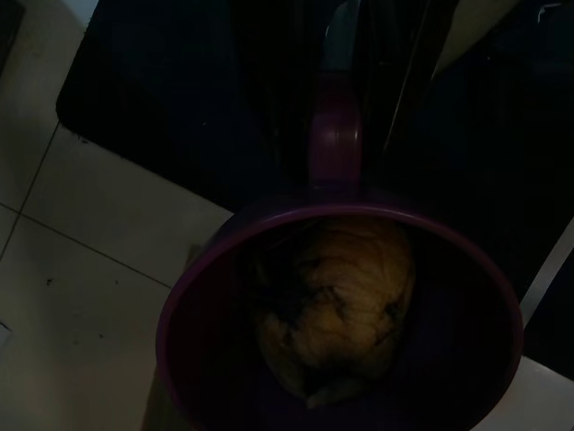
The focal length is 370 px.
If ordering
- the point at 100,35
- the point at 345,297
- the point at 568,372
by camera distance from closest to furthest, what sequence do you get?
the point at 345,297, the point at 100,35, the point at 568,372

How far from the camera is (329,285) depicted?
4.22 inches

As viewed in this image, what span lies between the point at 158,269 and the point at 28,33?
408mm

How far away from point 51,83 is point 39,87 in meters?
0.021

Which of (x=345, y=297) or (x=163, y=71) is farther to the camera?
(x=163, y=71)

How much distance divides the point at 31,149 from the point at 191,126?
25.5 cm

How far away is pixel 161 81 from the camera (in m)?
0.567

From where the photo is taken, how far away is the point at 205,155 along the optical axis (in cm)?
58.3

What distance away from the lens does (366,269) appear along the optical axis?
0.346 feet

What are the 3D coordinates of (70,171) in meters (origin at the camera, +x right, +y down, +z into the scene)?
(-0.345, -0.070, 0.579)

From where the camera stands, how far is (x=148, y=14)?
0.555m

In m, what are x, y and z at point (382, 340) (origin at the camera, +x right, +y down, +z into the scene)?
(0.029, 0.038, 0.112)

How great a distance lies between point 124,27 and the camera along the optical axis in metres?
0.556

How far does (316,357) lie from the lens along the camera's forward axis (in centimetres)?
11.4

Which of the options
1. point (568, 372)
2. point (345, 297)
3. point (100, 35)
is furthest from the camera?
point (568, 372)

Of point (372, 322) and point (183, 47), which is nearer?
point (372, 322)

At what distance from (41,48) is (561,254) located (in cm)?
93.8

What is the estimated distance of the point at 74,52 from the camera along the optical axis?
0.557 m

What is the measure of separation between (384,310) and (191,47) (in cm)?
56.6

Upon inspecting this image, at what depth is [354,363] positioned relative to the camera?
0.113 metres

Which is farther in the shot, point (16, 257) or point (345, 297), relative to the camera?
point (16, 257)

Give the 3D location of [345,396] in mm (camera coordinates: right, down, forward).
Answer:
(19, 60, 119)

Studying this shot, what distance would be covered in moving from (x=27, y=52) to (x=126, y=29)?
0.154 m
